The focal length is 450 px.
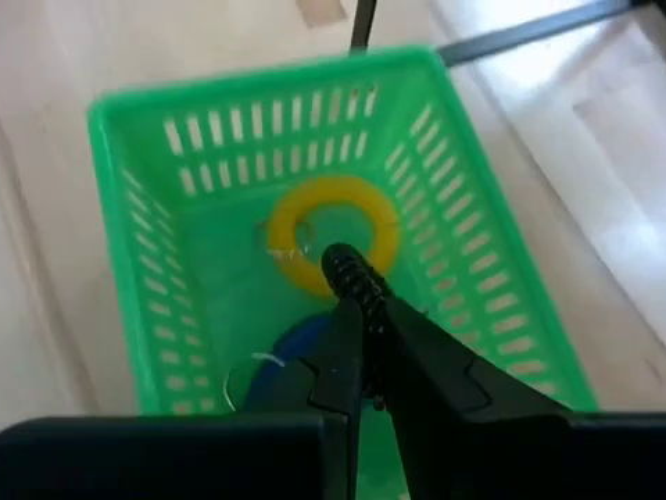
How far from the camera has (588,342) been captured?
0.188 meters

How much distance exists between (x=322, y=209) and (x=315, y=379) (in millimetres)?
126

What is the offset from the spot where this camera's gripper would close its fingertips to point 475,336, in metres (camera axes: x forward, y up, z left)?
(0.050, -0.012, -0.039)

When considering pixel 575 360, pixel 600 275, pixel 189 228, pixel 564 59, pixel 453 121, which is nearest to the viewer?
pixel 575 360

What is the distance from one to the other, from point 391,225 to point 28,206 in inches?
5.62

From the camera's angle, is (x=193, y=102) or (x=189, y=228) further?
(x=189, y=228)

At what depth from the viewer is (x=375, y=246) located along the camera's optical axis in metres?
0.183

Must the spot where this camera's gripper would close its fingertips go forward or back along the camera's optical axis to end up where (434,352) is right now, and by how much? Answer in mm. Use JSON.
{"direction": "back", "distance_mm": 33}

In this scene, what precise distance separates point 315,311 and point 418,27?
158 millimetres

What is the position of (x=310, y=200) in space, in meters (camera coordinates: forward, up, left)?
(0.183, 0.020, 0.009)

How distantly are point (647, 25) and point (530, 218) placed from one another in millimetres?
156

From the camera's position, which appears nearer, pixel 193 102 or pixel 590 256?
pixel 193 102

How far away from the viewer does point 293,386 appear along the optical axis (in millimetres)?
65

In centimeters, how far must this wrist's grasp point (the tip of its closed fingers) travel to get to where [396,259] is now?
7.7

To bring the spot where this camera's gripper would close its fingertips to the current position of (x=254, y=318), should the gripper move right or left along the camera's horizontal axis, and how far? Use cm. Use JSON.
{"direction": "left", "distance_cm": 4.1}

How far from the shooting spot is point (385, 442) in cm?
16.2

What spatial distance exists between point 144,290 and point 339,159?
0.099 m

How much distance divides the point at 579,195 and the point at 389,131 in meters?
0.102

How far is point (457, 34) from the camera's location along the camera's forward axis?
234 millimetres

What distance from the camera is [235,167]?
17.1 cm

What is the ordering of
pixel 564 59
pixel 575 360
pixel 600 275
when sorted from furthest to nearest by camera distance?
pixel 564 59 > pixel 600 275 > pixel 575 360

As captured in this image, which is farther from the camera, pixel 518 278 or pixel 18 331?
pixel 18 331

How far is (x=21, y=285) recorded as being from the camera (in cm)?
16.6

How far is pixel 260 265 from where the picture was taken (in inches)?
7.00

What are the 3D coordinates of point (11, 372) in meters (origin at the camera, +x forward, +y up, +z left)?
(0.156, -0.043, 0.111)

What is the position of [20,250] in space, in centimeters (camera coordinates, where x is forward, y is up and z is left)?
(17.0, 0.0, 11.8)

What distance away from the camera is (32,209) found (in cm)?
17.5
